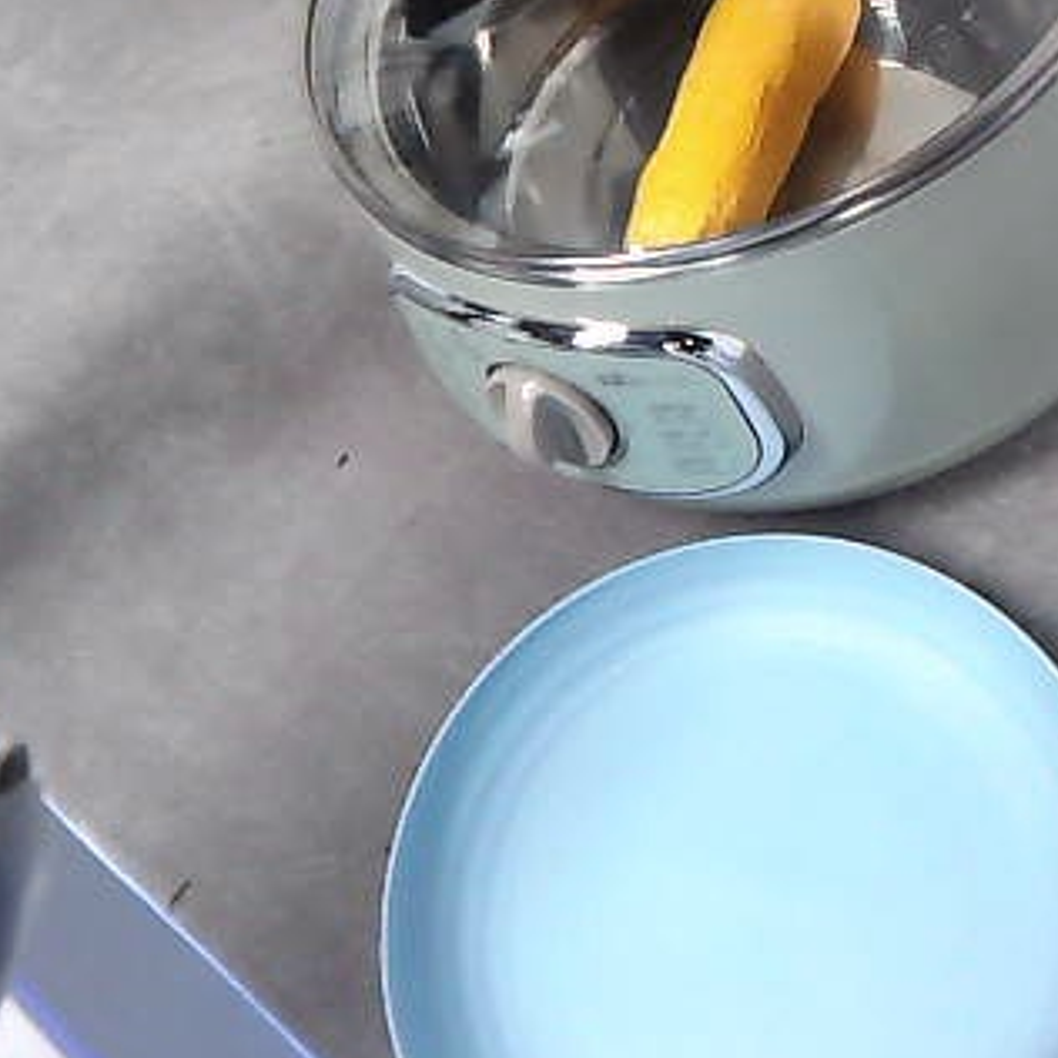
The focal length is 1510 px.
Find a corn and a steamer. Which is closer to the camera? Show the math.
Corn: pixel (744, 92), depth ≈ 44.0 cm
Steamer: pixel (885, 333), depth ≈ 37.1 cm
Depths: 37.1 < 44.0
Answer: steamer
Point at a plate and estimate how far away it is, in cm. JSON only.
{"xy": [758, 909], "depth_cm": 40.4}
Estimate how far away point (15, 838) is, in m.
0.121
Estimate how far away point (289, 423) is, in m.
0.566
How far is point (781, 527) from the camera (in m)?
0.465
